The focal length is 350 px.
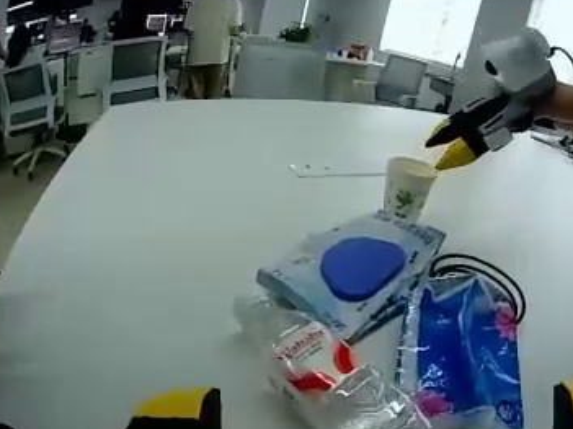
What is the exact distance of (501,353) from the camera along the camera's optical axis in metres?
0.227

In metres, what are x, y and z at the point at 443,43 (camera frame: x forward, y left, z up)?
(3.231, -1.606, 1.975)

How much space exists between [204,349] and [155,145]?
1.664ft

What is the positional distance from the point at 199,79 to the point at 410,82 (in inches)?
74.45

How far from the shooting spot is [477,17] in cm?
262.8

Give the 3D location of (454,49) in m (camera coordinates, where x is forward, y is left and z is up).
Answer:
(3.081, -1.667, 1.830)

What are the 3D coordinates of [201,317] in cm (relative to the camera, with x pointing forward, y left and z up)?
(29.8, 8.1, -8.9)

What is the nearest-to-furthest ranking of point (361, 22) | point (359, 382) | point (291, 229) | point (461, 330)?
1. point (359, 382)
2. point (461, 330)
3. point (291, 229)
4. point (361, 22)

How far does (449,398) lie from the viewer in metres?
0.199

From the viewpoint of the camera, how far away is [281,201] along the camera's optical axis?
1.623 feet

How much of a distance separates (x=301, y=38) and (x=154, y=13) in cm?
161.8

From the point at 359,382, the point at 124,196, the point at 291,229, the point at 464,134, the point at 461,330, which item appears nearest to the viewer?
the point at 359,382

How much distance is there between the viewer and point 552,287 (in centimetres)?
34.7

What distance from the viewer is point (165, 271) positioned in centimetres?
34.8

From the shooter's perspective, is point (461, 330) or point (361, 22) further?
point (361, 22)

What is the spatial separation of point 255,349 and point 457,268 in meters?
0.242

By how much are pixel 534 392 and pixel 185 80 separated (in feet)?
10.043

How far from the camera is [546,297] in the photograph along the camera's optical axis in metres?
0.328

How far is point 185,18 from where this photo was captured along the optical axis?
242.6cm

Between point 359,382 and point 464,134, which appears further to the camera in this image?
point 464,134

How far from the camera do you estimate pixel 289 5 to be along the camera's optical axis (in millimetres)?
5086

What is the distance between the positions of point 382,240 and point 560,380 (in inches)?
10.05
